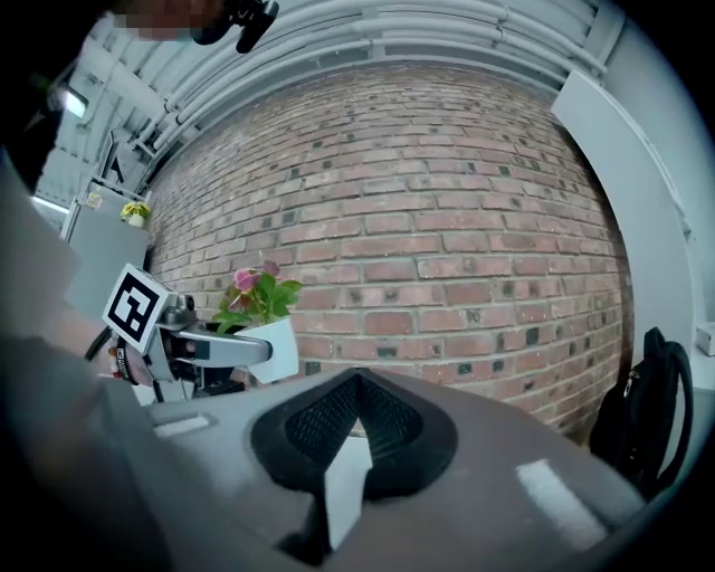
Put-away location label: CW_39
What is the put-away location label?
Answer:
CW_39
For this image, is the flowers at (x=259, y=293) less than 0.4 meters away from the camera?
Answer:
Yep
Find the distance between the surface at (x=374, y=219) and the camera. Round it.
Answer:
0.40 meters
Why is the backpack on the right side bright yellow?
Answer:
The backpack on the right is black, not yellow.
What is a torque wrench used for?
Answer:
It tightens a bolt or nut to a chosen amount of torque.
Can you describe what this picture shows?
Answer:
A wide fisheye view shows a brick wall, a potted plant with pink flowers beside a robotic gripper with a black-and-white marker, a black bag on the right, and white pipes overhead.
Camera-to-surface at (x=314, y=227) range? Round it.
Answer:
0.43 meters
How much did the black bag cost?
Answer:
I can't tell from the photo.
